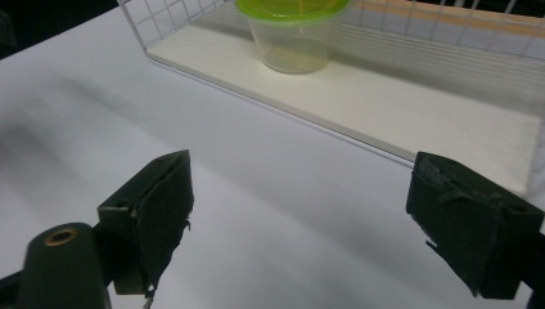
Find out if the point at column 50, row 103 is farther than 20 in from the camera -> No.
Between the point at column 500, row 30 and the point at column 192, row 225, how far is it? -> 37.5 cm.
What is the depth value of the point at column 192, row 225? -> 19.7 cm.
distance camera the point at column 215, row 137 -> 25.4 cm.
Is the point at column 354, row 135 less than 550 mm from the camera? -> Yes.
